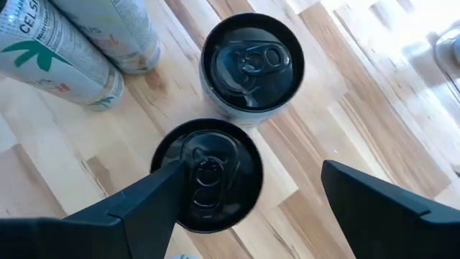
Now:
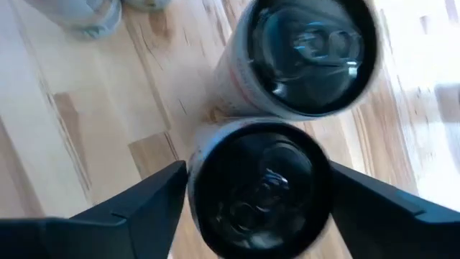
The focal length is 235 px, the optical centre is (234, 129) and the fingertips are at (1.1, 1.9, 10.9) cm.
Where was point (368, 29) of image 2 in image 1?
[291, 39]
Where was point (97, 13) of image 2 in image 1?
[106, 87]
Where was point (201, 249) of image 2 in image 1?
out of view
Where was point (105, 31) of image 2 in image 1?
[114, 99]
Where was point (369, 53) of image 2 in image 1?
[296, 55]
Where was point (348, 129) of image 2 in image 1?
[340, 118]
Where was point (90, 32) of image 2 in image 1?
[103, 103]
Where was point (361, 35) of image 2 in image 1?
[285, 46]
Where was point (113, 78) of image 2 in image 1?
[129, 133]
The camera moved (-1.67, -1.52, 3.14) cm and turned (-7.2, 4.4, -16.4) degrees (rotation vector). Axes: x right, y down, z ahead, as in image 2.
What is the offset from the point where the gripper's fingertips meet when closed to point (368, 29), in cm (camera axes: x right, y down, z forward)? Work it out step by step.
In image 1: (291, 39)
Lens distortion: small
With the camera's turn undone = (291, 39) rotated by (7.2, -4.4, 16.4) degrees = (303, 24)
Shift in x = 303 - 368 = -65 px
Pixels from centre = 303 - 234 = 69 px
Depth = (focal length * move right - pixels from centre * move ahead) / shift = (235 * (-1.67) - 69 * 3.14) / (-65) = (-392.45 - 216.66) / (-65) = -609.11 / (-65) = 9.4 cm
Right of the camera = (x - centre x) * depth / focal length = (368 - 234) * 9.4 / 235 = 5.4 cm
Down from the camera = (y - centre y) * depth / focal length = (29 - 129) * 9.4 / 235 = -4.0 cm
From the fingertips = (right, down, depth) - fingertips = (5.4, -4.0, 9.4) - (1.1, 1.9, 10.9) = (4.3, -5.9, -1.5) cm
Is that point where the fingertips would close? no
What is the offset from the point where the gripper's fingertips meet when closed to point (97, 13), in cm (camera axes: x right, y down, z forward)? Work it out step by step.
In image 1: (106, 87)
Lens distortion: small
With the camera's turn undone = (106, 87) rotated by (7.2, -4.4, 16.4) degrees = (99, 13)
Shift in x = 99 - 97 = 2 px, too small to triangulate
Estimated depth: about 17.3 cm
Right of the camera: about -10.3 cm
Down from the camera: about -8.7 cm
From the fingertips = (right, down, depth) - fingertips = (-10.3, -8.7, 17.3) - (1.1, 1.9, 10.9) = (-11.4, -10.6, 6.4) cm
Is that point where the fingertips would close? no
